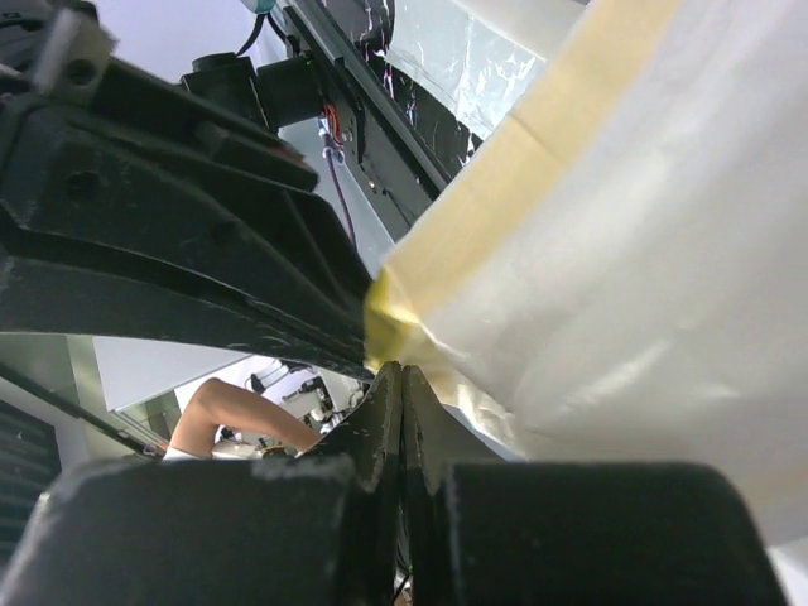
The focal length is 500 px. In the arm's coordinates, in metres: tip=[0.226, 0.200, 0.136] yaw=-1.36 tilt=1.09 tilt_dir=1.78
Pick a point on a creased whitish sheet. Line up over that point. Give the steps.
Creased whitish sheet: pixel (467, 66)
Going straight down, the gripper lands at: (709, 236)
Offset right in the picture ≈ -0.173 m
Offset up in the picture ≈ -0.002 m
Picture right, in the arm's axes = (cos(yaw), sin(yaw)) = (cos(-1.36), sin(-1.36)) = (0.209, -0.978)
Picture up, in the arm's axes = (-sin(yaw), cos(yaw)) = (0.978, 0.209)
Move = offset right × picture right + offset up × picture up = -0.173 × (0.209, -0.978) + (-0.002) × (0.978, 0.209) = (-0.038, 0.169) m
Target = tip + move = (0.226, 0.200) + (-0.038, 0.169) = (0.188, 0.369) m
Distance to move = √((-0.038)² + 0.169²) = 0.173 m
Lined up to begin with (within 0.02 m)? 0.173 ≥ 0.02, so no
